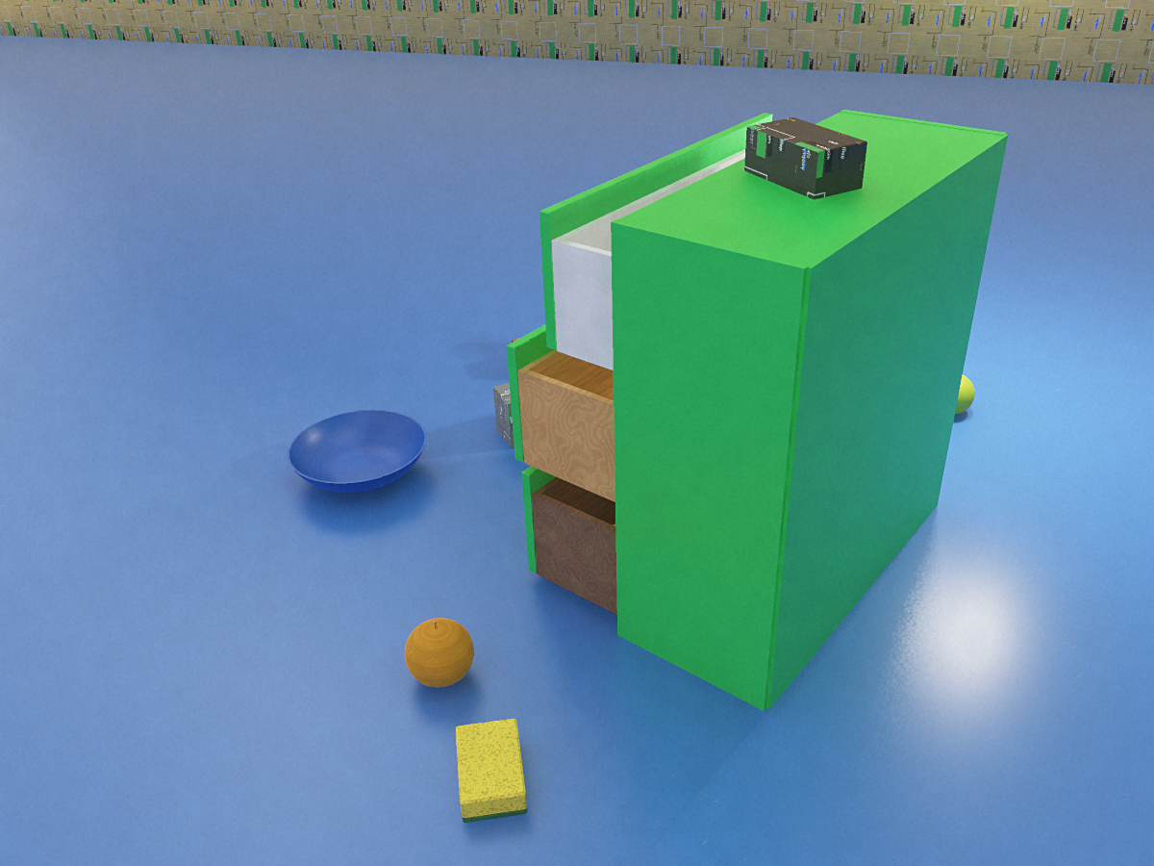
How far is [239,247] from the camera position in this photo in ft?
7.279

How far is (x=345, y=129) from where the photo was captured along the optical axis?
3.040m

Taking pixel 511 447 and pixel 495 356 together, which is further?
pixel 495 356

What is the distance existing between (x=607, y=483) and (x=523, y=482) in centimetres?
12.9

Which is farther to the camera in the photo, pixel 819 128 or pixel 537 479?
pixel 537 479

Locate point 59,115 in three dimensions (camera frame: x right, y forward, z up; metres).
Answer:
(-1.706, 3.306, 1.044)

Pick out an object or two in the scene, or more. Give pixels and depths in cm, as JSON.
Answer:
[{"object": "box", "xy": [805, 157], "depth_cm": 90.7}, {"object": "bowl", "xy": [357, 449], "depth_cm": 147.9}]

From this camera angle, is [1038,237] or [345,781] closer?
[345,781]

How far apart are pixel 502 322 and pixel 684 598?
3.034 ft

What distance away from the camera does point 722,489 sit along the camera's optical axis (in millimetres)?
935

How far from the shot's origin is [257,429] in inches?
60.99

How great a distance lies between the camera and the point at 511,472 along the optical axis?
142.4 centimetres

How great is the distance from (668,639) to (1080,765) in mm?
413

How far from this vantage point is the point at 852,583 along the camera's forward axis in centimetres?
112.9

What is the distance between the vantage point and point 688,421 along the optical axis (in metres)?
0.926

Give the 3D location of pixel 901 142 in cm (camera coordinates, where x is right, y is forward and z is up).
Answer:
(34.2, 105.6, 30.5)

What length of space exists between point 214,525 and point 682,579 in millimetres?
670

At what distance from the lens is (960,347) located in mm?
1177
